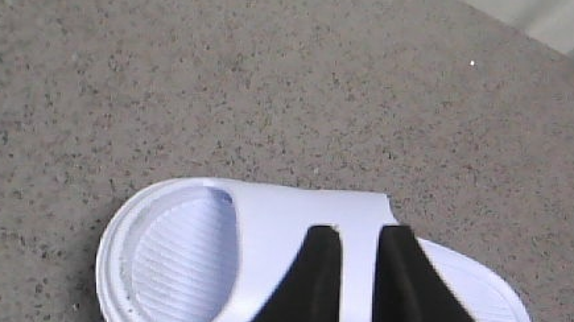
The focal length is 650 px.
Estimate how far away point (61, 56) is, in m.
0.333
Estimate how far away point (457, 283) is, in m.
0.357
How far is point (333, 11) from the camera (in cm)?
51.7
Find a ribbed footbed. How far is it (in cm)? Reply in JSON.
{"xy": [184, 268], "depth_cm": 27.5}
